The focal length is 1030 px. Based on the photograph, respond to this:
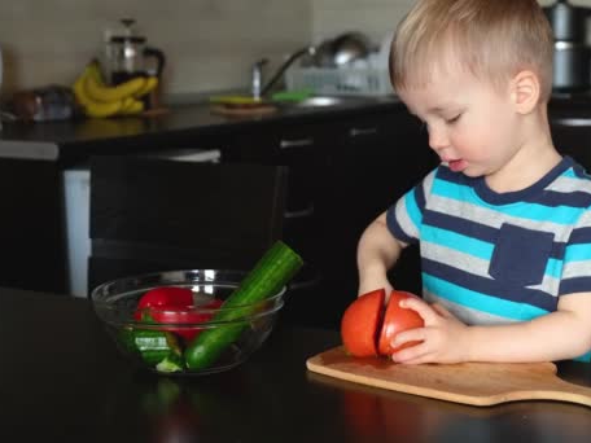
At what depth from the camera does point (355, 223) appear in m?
3.39

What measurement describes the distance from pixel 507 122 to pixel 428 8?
0.52ft

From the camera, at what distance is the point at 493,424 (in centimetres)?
83

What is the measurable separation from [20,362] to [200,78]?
2.82 metres

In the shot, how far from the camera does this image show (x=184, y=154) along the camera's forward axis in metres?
2.56

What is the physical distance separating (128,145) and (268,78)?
5.81 ft

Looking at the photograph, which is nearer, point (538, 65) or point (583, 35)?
point (538, 65)

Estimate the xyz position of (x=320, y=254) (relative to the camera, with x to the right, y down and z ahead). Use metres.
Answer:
(0.08, 0.10, 3.13)

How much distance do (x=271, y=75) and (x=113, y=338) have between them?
128 inches

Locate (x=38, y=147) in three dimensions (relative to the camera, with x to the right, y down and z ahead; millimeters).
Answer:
(-565, -164, 2284)

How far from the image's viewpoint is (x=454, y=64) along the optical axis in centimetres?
113

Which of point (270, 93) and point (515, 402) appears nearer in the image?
point (515, 402)

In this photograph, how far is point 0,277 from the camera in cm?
237

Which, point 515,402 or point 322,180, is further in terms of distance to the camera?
point 322,180

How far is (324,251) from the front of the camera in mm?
3155

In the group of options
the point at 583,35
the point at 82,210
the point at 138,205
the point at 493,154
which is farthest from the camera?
the point at 583,35

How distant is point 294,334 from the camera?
1.10 meters

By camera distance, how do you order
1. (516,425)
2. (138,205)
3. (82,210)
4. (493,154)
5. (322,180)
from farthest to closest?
1. (322,180)
2. (82,210)
3. (138,205)
4. (493,154)
5. (516,425)

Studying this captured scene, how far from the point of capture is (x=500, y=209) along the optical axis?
124 centimetres

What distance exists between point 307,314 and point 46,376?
2110 mm

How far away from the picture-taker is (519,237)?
1211 mm

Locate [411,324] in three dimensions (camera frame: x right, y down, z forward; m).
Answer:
(0.11, 0.10, 1.01)

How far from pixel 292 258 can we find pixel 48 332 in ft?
0.95
